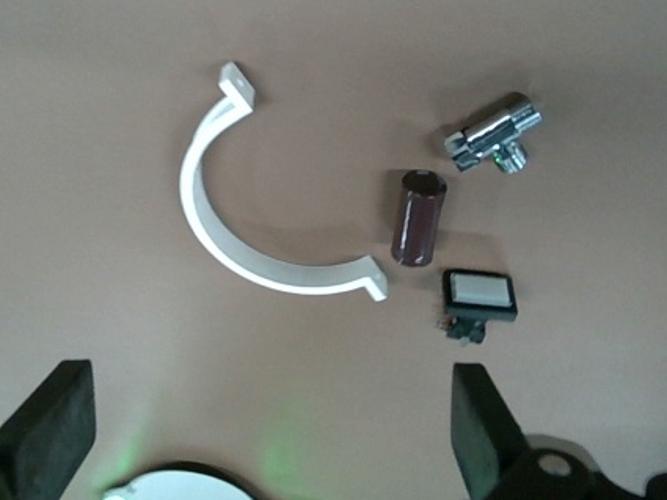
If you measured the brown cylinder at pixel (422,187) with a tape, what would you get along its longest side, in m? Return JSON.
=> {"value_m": 0.065}
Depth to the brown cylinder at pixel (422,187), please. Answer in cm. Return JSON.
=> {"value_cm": 39.0}
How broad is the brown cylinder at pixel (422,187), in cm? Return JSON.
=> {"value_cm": 2.6}
